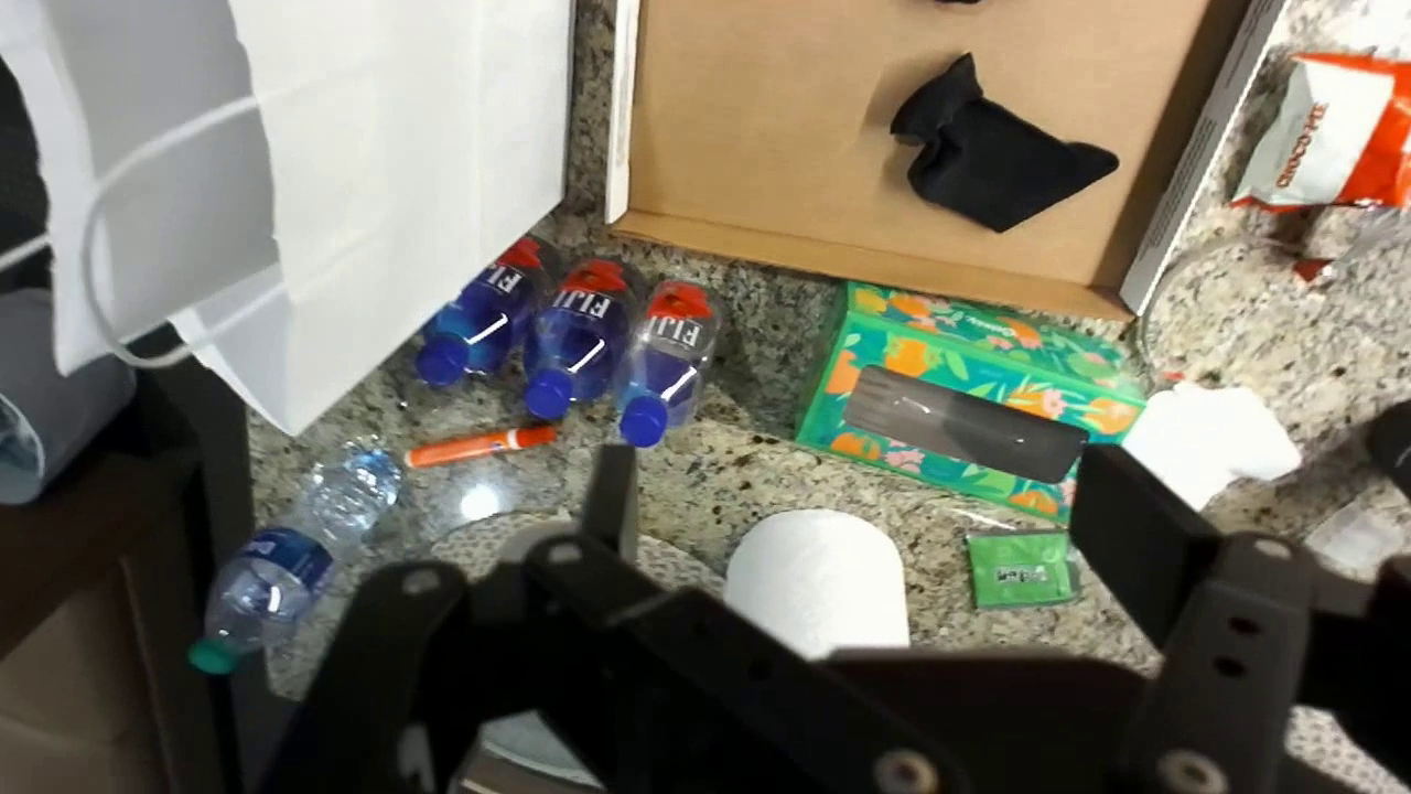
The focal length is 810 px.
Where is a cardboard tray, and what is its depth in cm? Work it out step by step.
Pixel: (762, 86)
Edge pixels: (610, 158), (1213, 158)
Span in pixels = 1213 − 610 = 603 px
Actual span ≈ 40.8 cm
Depth = focal length × actual span ÷ span in pixels = 810 × 40.8 ÷ 603 = 54.8 cm
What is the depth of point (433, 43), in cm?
38.4
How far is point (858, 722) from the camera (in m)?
0.074
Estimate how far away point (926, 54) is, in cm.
54.8
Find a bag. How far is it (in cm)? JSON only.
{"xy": [301, 222], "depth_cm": 32.7}
